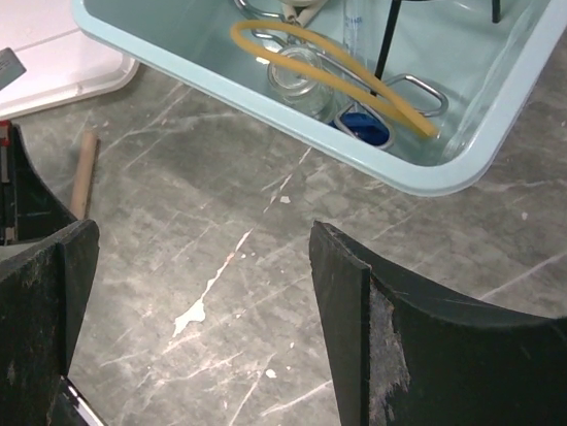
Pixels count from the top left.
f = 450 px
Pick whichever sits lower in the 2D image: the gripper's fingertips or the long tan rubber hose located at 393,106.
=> The gripper's fingertips.
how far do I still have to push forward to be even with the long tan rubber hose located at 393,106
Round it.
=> 16 cm.
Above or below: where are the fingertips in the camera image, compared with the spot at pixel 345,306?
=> Above.
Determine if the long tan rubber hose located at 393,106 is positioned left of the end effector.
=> No.
